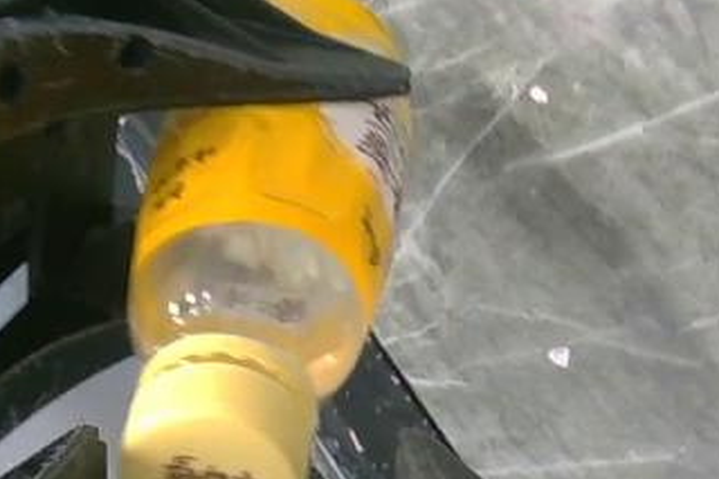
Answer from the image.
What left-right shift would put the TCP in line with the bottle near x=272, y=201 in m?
0.003 metres to the right
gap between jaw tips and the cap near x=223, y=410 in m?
approximately 0.020 metres
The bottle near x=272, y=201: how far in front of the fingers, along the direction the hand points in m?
approximately 0.048 metres
